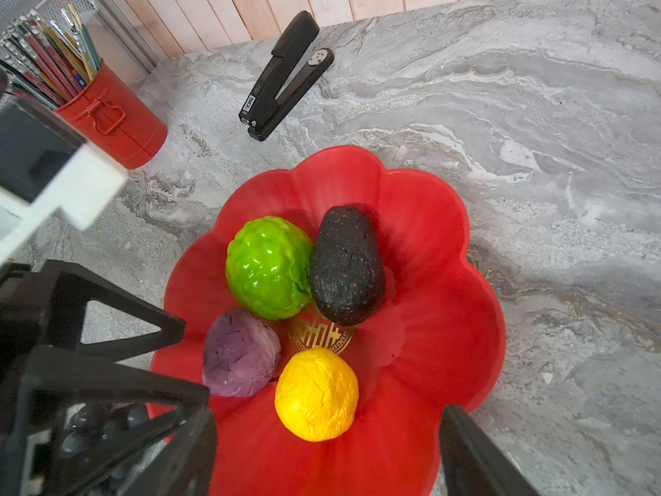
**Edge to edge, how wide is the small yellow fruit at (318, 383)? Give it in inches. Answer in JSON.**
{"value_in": 2.0}

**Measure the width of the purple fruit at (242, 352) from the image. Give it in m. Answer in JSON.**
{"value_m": 0.053}

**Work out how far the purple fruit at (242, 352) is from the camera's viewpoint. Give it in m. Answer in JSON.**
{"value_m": 0.225}

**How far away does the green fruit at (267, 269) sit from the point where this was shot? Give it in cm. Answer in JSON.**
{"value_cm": 23.0}

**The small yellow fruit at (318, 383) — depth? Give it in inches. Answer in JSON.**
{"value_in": 7.6}

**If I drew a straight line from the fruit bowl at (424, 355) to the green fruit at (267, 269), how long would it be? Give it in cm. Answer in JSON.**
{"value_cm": 12.0}

